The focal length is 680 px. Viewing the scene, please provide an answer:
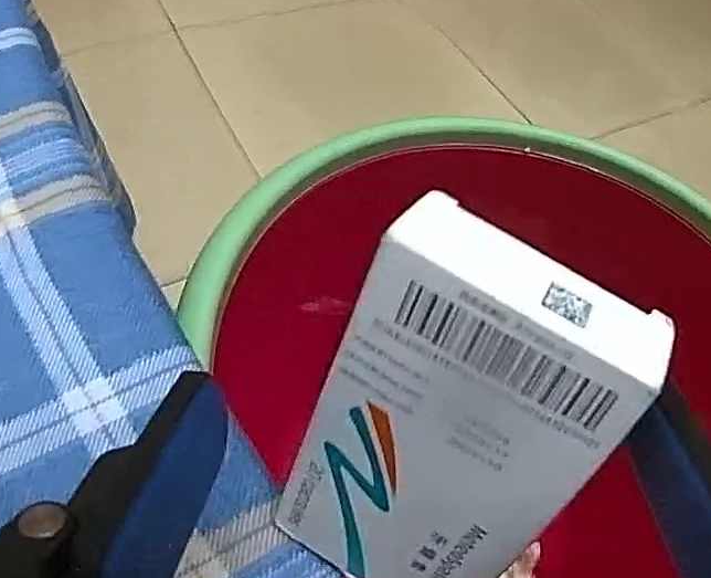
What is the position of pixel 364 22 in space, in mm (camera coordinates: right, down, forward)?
(11, -507, 1233)

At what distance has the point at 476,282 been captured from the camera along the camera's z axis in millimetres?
102

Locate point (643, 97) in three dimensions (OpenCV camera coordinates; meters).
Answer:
(0.595, -0.391, 1.281)

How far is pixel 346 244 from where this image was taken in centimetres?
30.2

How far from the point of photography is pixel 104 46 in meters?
1.063

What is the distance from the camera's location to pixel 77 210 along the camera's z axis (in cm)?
19.3

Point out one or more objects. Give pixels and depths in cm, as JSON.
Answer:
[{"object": "red basin", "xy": [665, 249], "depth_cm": 28.8}]

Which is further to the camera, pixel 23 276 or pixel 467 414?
pixel 23 276

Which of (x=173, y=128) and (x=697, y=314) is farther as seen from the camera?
(x=173, y=128)

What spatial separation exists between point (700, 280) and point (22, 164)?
27.7cm

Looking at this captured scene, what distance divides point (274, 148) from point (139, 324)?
85.7 centimetres

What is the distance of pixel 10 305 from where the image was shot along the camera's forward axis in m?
0.173

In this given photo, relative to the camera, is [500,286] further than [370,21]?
No

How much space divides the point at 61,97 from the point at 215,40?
0.980m

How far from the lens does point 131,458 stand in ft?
0.305

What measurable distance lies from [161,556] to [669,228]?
0.860 ft

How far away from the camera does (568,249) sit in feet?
1.039

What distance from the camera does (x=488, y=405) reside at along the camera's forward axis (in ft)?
0.365
